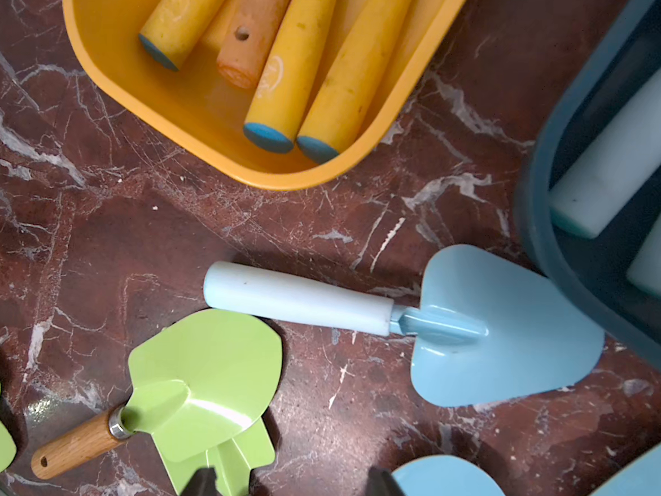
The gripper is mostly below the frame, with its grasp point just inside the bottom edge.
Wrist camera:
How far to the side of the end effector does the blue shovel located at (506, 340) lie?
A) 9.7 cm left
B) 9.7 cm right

B

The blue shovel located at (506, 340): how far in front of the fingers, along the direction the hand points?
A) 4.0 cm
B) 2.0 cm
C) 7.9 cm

C

